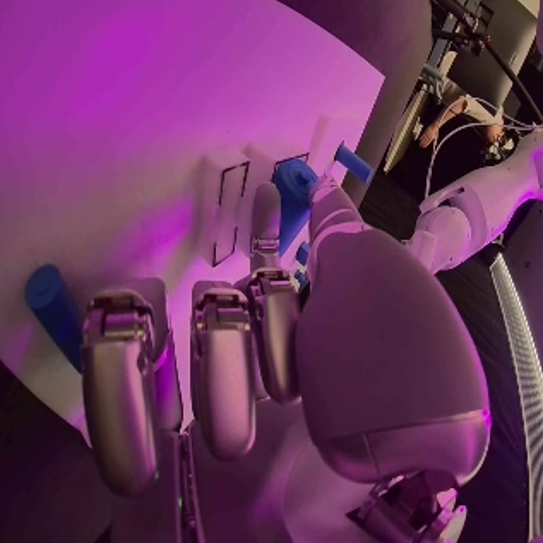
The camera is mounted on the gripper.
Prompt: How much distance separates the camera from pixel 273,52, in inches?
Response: 3.8

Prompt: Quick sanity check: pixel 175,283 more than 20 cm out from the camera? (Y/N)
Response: N

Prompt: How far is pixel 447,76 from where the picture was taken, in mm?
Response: 858

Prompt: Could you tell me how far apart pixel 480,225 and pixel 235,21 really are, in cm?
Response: 42.4

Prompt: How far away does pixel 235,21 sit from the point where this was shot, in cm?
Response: 7.2

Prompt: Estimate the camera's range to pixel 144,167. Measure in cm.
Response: 8.1

